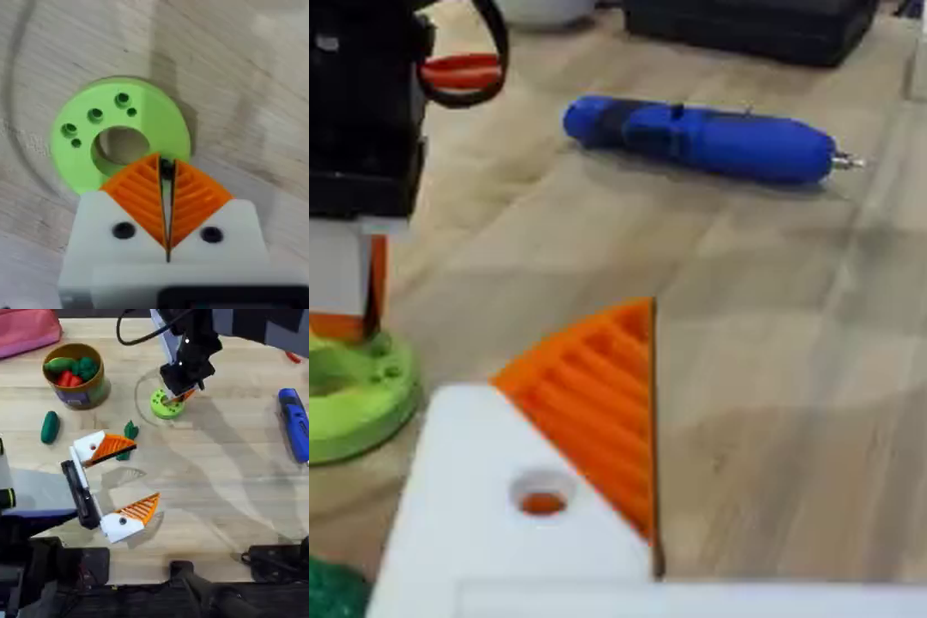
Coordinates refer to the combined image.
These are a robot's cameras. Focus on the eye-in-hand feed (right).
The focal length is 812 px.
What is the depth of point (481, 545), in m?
0.123
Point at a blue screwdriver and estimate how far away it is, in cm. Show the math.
Pixel: (702, 139)
Edges: (561, 119), (863, 164)
Span in pixels = sqrt((863 - 561)**2 + (164 - 119)**2) = 305 px
Real span ~ 23.0 cm
Depth = focal length * real span / span in pixels = 812 * 23.0 / 305 = 61.2 cm
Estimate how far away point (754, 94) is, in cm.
73.4
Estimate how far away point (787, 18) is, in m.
0.767
